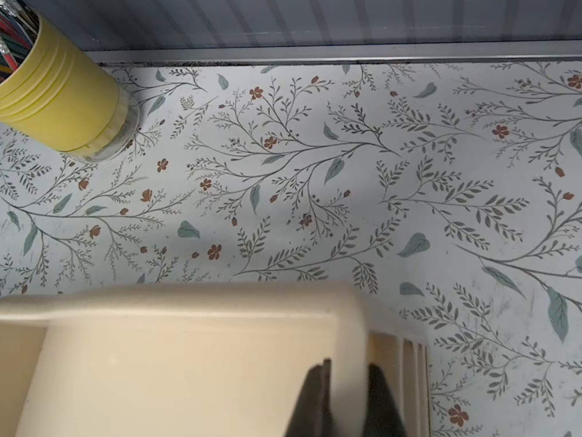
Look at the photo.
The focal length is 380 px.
Relative to the surface at column 88, row 355, the surface at column 330, row 195 is further back by 24.8 cm.
The segment joining the surface at column 507, row 15 and the surface at column 330, row 195 has a length of 26.8 cm.
Looking through the camera, the surface at column 134, row 97 is about 56.7 cm away.
The surface at column 536, row 124 and the surface at column 16, row 392 differ in depth, and the closer of them is the surface at column 16, row 392.
